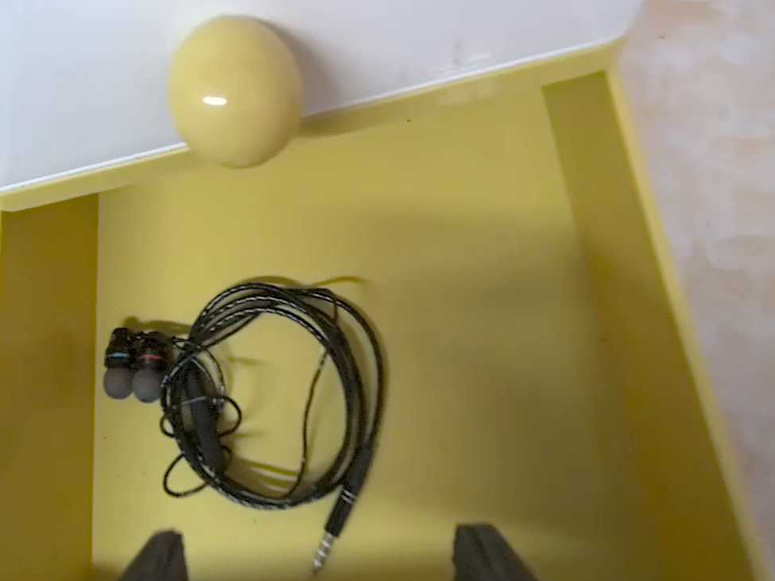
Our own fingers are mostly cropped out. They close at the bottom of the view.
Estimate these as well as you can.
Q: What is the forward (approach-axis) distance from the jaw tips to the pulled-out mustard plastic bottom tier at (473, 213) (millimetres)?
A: 126 millimetres from the fingertips.
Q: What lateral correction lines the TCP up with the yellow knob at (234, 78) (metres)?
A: Probably 0.017 metres left.
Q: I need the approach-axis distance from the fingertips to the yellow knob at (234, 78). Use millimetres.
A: 48 millimetres more.
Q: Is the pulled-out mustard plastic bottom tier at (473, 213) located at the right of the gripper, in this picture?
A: yes
